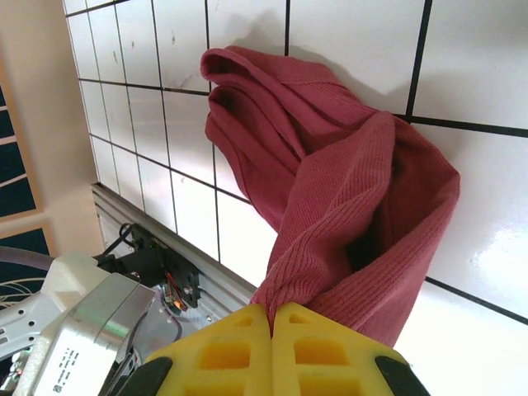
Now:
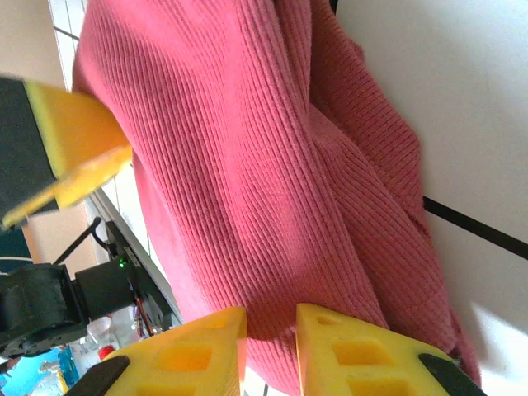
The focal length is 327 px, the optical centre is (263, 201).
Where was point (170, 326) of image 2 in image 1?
[199, 286]
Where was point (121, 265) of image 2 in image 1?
[152, 249]
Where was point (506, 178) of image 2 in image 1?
[360, 88]
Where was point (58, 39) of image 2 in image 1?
[82, 87]
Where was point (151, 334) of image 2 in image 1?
[179, 306]
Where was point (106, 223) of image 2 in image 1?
[132, 225]
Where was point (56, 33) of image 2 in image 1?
[81, 83]
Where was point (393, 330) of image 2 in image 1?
on the gripper
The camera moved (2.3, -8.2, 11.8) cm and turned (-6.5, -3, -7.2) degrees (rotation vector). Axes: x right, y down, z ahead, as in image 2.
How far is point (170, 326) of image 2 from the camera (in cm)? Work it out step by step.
Same point in image 1: (199, 286)
Lens distortion: small
With the camera's turn undone = (199, 286) rotated by (6.5, 3, 7.2) degrees = (210, 240)
Disparity in y = 240 - 326 = -86 px
Pixels from centre = 240 - 201 = 39 px
Depth = (focal length * move down - pixels from centre * move ahead) / disparity = (327 * (-8.2) - 39 * 11.8) / (-86) = (-2681.4 - 460.2) / (-86) = -3141.6 / (-86) = 36.5 cm
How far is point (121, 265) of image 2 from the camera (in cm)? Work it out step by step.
Same point in image 1: (152, 249)
Lens distortion: small
With the camera's turn undone = (152, 249) rotated by (6.5, 3, 7.2) degrees = (169, 198)
Disparity in y = 198 - 265 = -67 px
Pixels from centre = 198 - 201 = -3 px
Depth = (focal length * move down - pixels from centre * move ahead) / disparity = (327 * (-8.2) - (-3) * 11.8) / (-67) = (-2681.4 - (-35.4)) / (-67) = -2646 / (-67) = 39.5 cm
